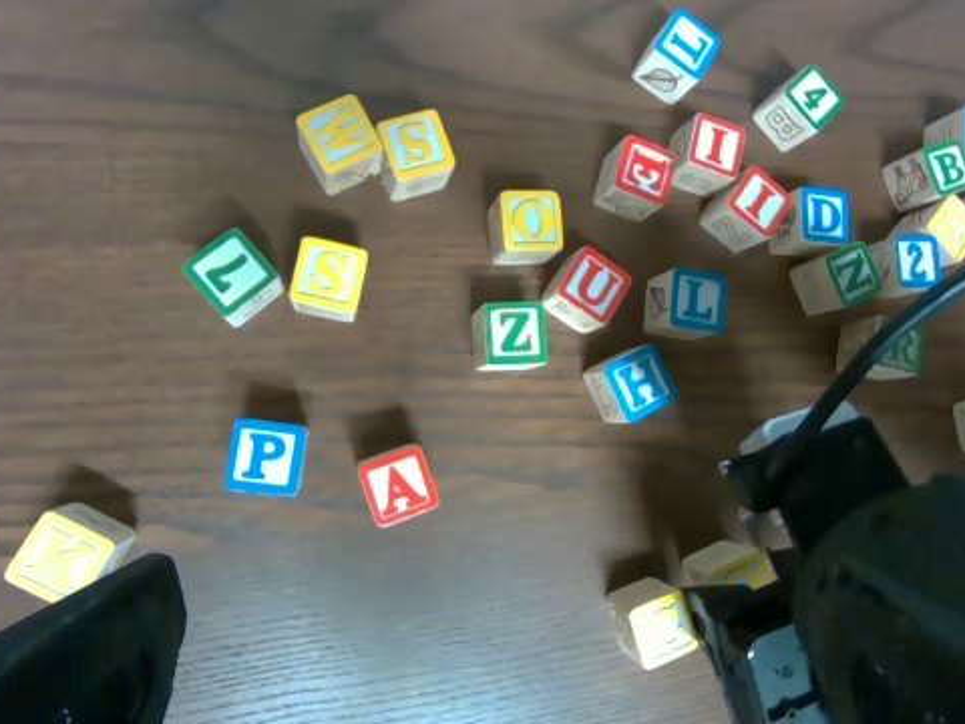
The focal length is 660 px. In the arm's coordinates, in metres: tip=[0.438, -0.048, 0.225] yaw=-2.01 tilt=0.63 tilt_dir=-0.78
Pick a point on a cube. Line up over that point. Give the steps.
Cube: pixel (417, 167)
Spot straight below the gripper: (381, 496)
Error right in the picture ≈ 0.011 m
Error up in the picture ≈ 0.152 m
Picture right, in the arm's axes = (cos(yaw), sin(yaw)) = (cos(-2.01), sin(-2.01)) = (-0.425, -0.905)
Picture up, in the arm's axes = (-sin(yaw), cos(yaw)) = (0.905, -0.425)
Move = error right × picture right + error up × picture up = 0.011 × (-0.425, -0.905) + 0.152 × (0.905, -0.425) = (0.133, -0.075) m
Goal = tip + move = (0.438, -0.048) + (0.133, -0.075) = (0.571, -0.123) m
Distance to move = √(0.133² + (-0.075)²) = 0.153 m
Lined up to begin with (within 0.02 m)? 0.153 ≥ 0.02, so no
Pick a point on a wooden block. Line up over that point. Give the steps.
Wooden block: pixel (340, 149)
Spot straight below the gripper: (381, 496)
Error right in the picture ≈ -0.024 m
Error up in the picture ≈ 0.157 m
Picture right, in the arm's axes = (cos(yaw), sin(yaw)) = (cos(-2.01), sin(-2.01)) = (-0.425, -0.905)
Picture up, in the arm's axes = (-sin(yaw), cos(yaw)) = (0.905, -0.425)
Move = error right × picture right + error up × picture up = -0.024 × (-0.425, -0.905) + 0.157 × (0.905, -0.425) = (0.152, -0.045) m
Goal = tip + move = (0.438, -0.048) + (0.152, -0.045) = (0.590, -0.093) m
Distance to move = √(0.152² + (-0.045)²) = 0.159 m
Lined up to begin with (within 0.02 m)? 0.159 ≥ 0.02, so no
